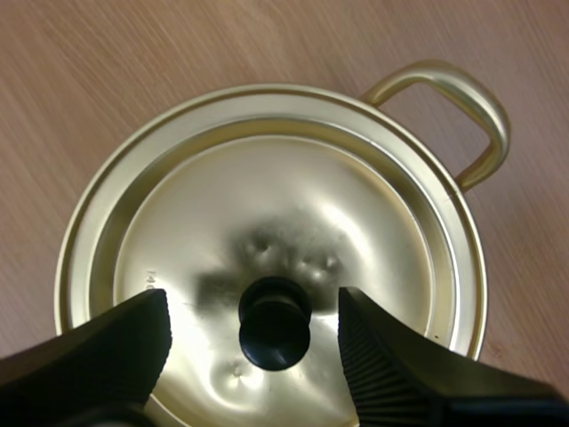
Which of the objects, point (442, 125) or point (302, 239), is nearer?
point (302, 239)

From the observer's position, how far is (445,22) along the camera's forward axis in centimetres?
19.9

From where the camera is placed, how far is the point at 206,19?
0.636ft

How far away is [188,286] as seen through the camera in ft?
0.458

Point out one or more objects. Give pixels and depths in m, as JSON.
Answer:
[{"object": "black knob", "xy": [274, 323], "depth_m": 0.110}]

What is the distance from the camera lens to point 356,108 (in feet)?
0.438

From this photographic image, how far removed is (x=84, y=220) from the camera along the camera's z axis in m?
0.133

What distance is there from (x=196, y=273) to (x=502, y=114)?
7.53 inches

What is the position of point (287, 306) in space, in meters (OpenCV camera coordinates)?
(-0.001, 0.030, 0.111)

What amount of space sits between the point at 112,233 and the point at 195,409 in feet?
0.264

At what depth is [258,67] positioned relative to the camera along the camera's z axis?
0.646ft

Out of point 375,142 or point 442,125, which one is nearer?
point 375,142

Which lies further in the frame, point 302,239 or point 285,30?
point 285,30

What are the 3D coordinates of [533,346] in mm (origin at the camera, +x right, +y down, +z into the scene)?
(152, 84, 214)

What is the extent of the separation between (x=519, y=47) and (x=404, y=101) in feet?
0.251

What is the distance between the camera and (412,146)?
0.133 meters

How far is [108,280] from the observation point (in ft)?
0.460

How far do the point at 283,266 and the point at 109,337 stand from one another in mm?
69
